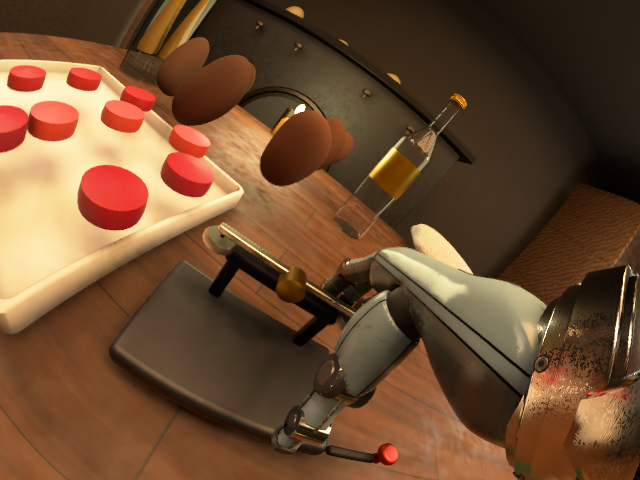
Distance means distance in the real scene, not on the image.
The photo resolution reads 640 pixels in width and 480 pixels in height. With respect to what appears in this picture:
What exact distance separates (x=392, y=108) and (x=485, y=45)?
4.550 feet

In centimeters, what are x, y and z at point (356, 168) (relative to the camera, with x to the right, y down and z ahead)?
(18.8, -36.9, 131.2)

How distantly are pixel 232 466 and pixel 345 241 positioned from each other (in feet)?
1.73

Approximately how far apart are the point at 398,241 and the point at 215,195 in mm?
825

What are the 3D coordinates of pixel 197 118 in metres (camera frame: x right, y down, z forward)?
(-0.187, -0.185, 0.341)

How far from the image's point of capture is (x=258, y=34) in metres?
1.11

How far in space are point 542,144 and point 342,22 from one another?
1.99m

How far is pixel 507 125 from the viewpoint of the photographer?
5.378 feet

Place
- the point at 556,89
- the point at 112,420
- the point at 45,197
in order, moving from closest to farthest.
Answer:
the point at 112,420 → the point at 45,197 → the point at 556,89

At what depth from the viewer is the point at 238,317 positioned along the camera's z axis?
21.4 cm

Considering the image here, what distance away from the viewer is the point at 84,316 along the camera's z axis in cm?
13.3

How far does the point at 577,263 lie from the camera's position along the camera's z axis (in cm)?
116.6

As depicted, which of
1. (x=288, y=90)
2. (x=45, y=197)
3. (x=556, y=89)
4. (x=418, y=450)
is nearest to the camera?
(x=45, y=197)

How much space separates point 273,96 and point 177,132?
1154mm

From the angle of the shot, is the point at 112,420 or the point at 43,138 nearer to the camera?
the point at 112,420

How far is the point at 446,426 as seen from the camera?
1.003 ft

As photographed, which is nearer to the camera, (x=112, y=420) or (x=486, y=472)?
(x=112, y=420)

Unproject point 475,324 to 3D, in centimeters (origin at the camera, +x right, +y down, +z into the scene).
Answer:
(4.1, 2.2, 5.8)

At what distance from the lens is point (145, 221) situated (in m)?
0.24

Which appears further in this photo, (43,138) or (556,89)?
(556,89)

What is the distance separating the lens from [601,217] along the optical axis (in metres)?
1.09

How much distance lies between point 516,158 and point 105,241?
2.51 metres

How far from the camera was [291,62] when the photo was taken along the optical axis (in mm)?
1155
